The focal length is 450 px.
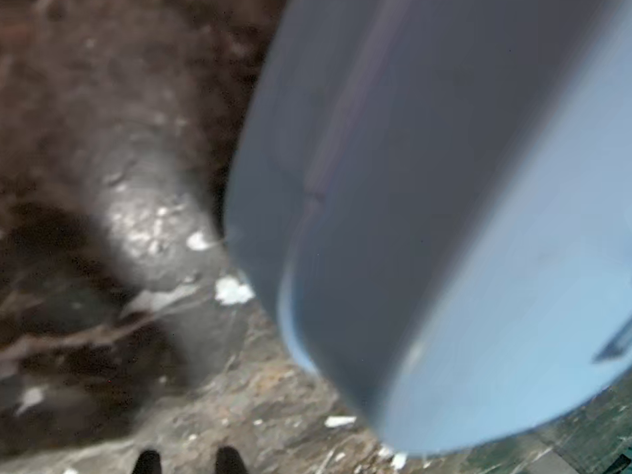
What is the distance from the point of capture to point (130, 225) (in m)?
0.067

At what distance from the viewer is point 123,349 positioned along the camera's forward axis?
80 mm

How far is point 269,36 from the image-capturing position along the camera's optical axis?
2.59 inches

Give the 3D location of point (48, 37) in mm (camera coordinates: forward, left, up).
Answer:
(46, 31, 22)

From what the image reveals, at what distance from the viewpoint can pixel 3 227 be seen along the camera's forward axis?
0.054 metres

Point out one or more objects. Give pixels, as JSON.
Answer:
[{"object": "alarm", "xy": [527, 108]}]

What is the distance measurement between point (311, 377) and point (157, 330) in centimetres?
5.5

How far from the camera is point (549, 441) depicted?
0.345 meters

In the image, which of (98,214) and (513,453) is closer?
(98,214)

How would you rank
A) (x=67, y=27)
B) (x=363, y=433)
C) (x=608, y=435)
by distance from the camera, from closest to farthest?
(x=67, y=27), (x=363, y=433), (x=608, y=435)

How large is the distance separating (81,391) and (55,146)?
0.158 ft

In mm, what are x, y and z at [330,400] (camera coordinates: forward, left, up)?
(141, -2, -45)

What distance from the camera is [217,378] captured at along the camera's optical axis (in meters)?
0.103

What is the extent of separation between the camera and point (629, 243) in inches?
2.50

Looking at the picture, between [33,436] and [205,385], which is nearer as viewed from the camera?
[33,436]

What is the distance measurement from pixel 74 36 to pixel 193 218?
0.034 meters

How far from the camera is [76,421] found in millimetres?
82

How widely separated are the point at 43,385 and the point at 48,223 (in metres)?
0.032
